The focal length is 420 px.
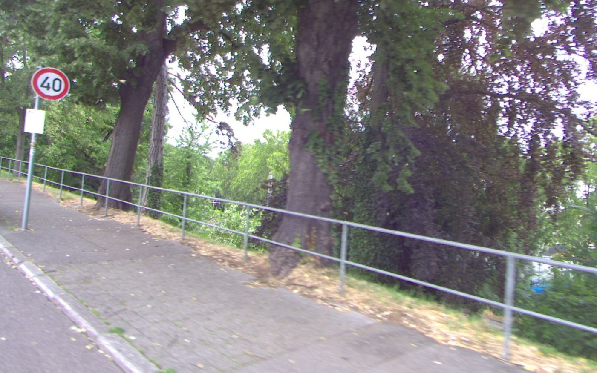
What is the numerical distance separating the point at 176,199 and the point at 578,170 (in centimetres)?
2976

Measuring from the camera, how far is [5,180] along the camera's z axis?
19.8 m

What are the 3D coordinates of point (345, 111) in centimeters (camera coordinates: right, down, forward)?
(72, -109, 628)

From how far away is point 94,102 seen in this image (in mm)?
12208

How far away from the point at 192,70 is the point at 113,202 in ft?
18.3

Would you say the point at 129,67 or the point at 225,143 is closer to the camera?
the point at 129,67

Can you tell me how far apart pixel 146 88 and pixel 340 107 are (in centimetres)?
803

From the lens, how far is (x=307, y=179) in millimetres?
6019

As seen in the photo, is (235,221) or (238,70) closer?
(238,70)

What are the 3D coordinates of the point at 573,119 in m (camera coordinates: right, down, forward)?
(5.52, -1.29, 7.98)

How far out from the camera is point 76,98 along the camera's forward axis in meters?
11.2

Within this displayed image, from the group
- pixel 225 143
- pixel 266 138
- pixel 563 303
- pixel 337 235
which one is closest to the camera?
pixel 337 235

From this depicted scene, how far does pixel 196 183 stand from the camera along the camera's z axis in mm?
33749

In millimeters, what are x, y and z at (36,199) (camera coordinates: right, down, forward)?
(-7980, 369, 13649)

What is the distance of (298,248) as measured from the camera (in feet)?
19.0

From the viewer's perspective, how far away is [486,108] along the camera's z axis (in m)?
11.3

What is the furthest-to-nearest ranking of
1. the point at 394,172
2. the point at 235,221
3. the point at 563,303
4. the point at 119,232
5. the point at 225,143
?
the point at 235,221, the point at 225,143, the point at 394,172, the point at 119,232, the point at 563,303

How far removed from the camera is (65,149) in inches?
1450

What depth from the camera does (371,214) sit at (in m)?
11.2

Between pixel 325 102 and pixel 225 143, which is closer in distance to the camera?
pixel 325 102

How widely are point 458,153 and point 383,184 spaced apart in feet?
15.0

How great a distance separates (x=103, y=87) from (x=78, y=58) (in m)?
1.86

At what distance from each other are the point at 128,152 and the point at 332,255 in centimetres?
809
